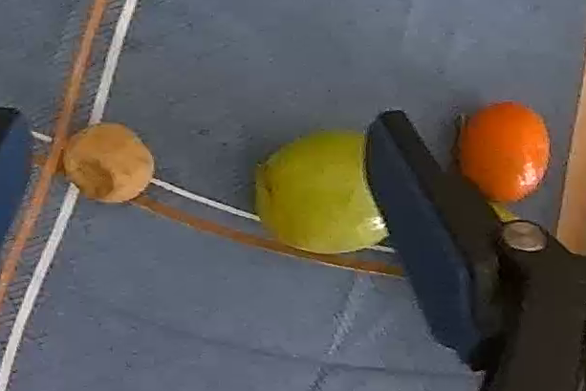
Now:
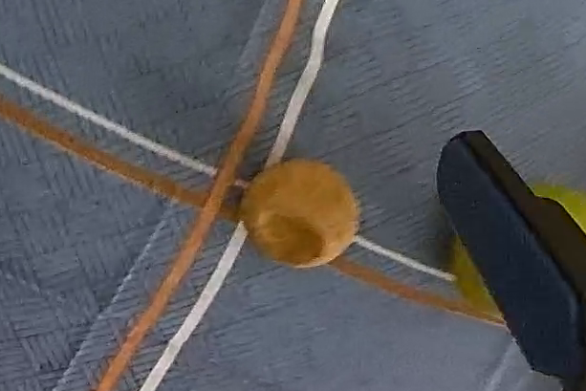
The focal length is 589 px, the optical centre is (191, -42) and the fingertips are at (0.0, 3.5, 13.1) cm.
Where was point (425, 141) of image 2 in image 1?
[219, 106]
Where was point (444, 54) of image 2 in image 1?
[232, 37]
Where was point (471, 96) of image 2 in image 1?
[264, 67]
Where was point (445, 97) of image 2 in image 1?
[237, 71]
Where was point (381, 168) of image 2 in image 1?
[183, 131]
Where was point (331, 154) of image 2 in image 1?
[135, 121]
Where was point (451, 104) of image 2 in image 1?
[244, 76]
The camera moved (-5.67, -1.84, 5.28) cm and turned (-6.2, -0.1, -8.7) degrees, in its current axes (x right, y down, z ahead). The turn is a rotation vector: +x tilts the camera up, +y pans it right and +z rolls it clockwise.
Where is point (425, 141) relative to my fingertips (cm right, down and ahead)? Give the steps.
Match in image 1: (219, 106)
Lens distortion: too large to triangulate
Estimated depth ≈ 13.9 cm
Right of the camera ≈ 6.1 cm
Down from the camera ≈ 4.7 cm
Offset = (right, down, depth) − fingertips = (6.1, 4.7, 13.9) − (0.0, 3.5, 13.1) = (6.1, 1.2, 0.8) cm
Would the fingertips close on that exact spot? no
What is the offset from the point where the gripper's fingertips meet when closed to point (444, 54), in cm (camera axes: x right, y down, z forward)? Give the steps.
Match in image 1: (232, 37)
Lens distortion: too large to triangulate
Estimated depth ≈ 14.5 cm
Right of the camera ≈ 6.7 cm
Down from the camera ≈ 2.6 cm
Offset = (right, down, depth) − fingertips = (6.7, 2.6, 14.5) − (0.0, 3.5, 13.1) = (6.7, -0.9, 1.4) cm
Would the fingertips close on that exact spot? no
